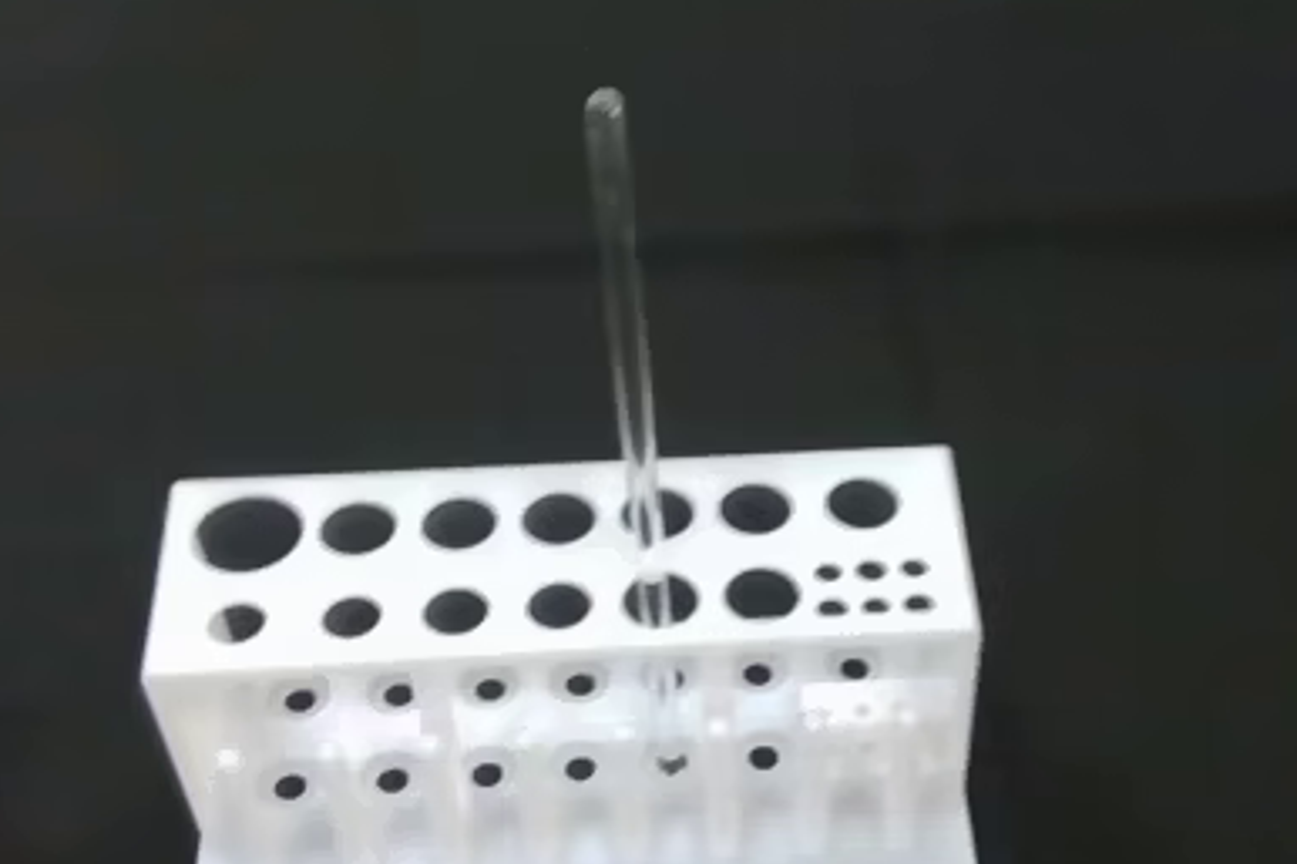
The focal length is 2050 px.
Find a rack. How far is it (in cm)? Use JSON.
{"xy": [552, 700], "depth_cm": 58.7}
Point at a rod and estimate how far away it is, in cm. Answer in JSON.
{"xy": [623, 361], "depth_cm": 52.2}
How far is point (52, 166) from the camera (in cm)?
82.1
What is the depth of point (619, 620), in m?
0.569
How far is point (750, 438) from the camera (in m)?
0.737
